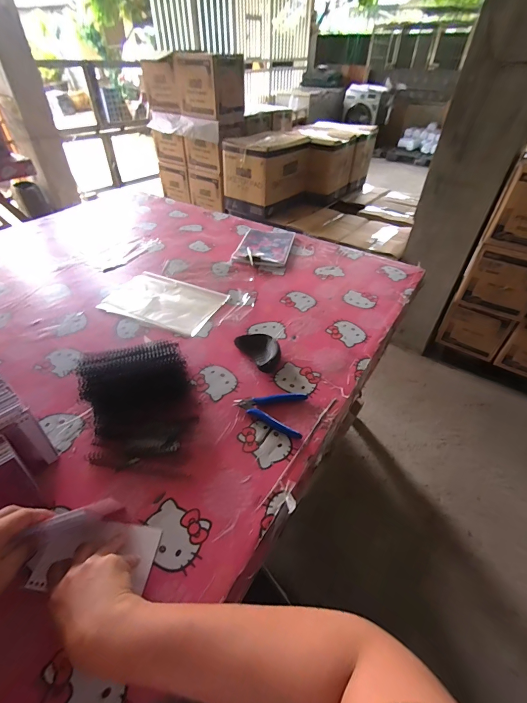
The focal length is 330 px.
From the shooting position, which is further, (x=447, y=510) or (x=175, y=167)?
(x=175, y=167)

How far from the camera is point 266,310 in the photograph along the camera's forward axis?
0.757 meters

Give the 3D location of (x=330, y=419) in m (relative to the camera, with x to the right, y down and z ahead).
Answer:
(0.110, 0.113, 0.544)

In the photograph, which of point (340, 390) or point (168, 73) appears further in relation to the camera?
point (168, 73)

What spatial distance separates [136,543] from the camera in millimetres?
395

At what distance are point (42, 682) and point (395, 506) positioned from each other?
1.255m

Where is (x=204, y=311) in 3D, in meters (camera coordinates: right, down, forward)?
(-0.138, -0.092, 0.749)

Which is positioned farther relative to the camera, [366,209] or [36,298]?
[366,209]

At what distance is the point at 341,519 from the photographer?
1.299 metres

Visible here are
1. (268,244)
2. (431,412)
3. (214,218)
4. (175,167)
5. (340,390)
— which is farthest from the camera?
(175,167)

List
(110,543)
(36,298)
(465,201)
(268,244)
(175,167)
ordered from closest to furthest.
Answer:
(110,543) → (36,298) → (268,244) → (465,201) → (175,167)

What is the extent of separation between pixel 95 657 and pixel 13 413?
325 millimetres

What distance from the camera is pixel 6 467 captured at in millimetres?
410

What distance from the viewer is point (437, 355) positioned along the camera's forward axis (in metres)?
1.867

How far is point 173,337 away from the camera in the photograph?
2.217 feet

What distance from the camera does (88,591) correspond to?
29.7 centimetres

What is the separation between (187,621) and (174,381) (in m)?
0.340

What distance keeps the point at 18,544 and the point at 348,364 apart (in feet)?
1.769

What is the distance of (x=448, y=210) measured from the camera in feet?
4.646

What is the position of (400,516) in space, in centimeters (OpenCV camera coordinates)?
(52.5, 63.6, 126.6)

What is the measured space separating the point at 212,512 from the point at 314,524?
1016 mm

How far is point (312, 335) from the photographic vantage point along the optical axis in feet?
2.289

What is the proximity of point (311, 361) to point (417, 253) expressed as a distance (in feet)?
4.035
